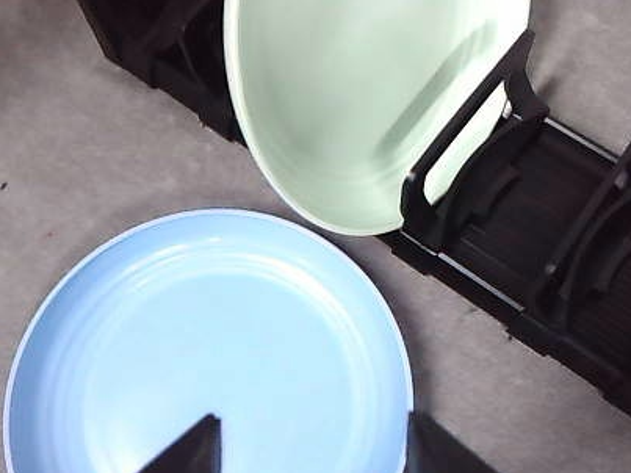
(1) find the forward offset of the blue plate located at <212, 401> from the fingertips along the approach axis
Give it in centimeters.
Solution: 21.3cm
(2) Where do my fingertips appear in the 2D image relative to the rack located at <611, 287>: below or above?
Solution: below
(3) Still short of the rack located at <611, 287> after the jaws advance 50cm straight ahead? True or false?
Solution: false
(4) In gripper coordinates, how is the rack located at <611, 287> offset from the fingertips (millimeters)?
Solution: 159mm to the right; 73mm down; 241mm forward
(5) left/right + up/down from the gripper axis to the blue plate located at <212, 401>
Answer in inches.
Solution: 2.0in to the left; 5.0in down
